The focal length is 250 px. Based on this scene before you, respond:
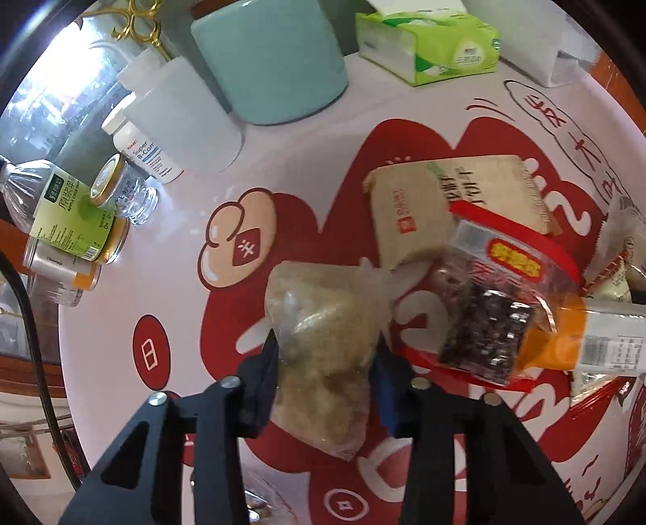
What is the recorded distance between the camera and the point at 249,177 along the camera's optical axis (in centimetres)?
17.8

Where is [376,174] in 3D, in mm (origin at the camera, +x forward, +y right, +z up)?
(136, 32, 58)

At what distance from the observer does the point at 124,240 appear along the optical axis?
20.6cm

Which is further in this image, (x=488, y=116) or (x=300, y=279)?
(x=488, y=116)

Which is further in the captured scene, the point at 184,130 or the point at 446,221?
the point at 184,130

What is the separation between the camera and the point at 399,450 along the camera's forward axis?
0.346 feet

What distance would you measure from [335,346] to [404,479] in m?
0.096

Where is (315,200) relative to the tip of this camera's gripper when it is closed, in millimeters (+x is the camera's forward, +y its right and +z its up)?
(27, -4, 82)

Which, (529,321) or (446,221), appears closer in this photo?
(529,321)

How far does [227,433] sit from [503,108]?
0.289 metres

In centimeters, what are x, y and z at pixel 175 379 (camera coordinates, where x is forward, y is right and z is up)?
(14.9, -10.8, -7.9)

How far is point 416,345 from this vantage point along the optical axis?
120 millimetres

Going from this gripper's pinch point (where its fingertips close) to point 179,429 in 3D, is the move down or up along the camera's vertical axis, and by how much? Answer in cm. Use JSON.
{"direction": "down", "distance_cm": 1.8}

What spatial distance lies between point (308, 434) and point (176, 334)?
4.77 inches

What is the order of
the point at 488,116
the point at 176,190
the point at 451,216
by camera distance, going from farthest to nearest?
1. the point at 176,190
2. the point at 488,116
3. the point at 451,216

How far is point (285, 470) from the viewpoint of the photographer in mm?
115

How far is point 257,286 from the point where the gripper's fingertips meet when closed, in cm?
5.2

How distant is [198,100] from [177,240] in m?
0.117

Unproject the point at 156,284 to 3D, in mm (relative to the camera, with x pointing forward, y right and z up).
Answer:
(176, -139, -9)

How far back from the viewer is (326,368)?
0.099 metres

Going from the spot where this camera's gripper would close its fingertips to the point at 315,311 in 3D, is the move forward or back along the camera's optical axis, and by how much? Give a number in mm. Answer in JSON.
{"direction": "back", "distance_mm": 28}

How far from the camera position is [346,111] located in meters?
0.175

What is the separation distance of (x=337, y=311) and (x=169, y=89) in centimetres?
18.6

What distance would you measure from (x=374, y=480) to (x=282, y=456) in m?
0.056

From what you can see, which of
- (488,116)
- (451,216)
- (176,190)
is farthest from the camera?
(176,190)

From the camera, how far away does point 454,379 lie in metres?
0.109

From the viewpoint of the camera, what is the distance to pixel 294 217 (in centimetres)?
15.8
